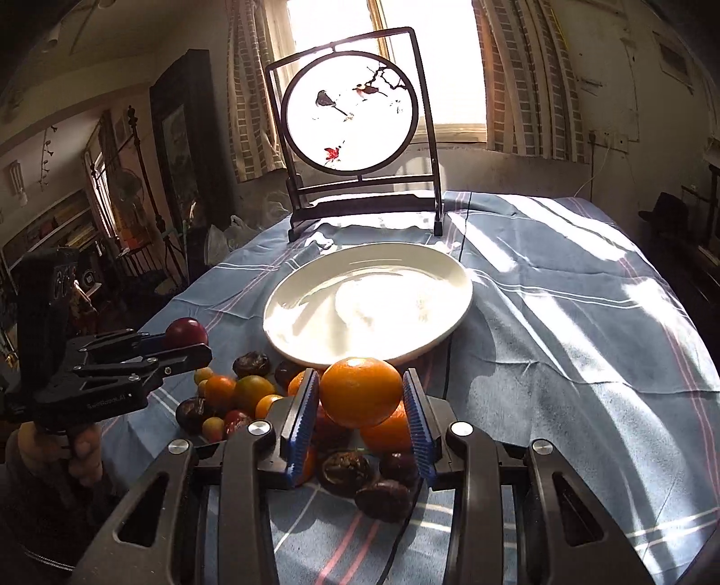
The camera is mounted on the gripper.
Q1. Based on this photo, what's the distance between the plate located at (x=288, y=297) and point (x=395, y=250)? A rough figure will do.
A1. 176 mm

Q2. Which is at less depth: point (x=153, y=266) or the plate located at (x=288, y=297)?
A2. The plate located at (x=288, y=297)

Q3. In this picture, how far from the camera is point (x=398, y=430)? A rough figure will do.
A3. 176 mm

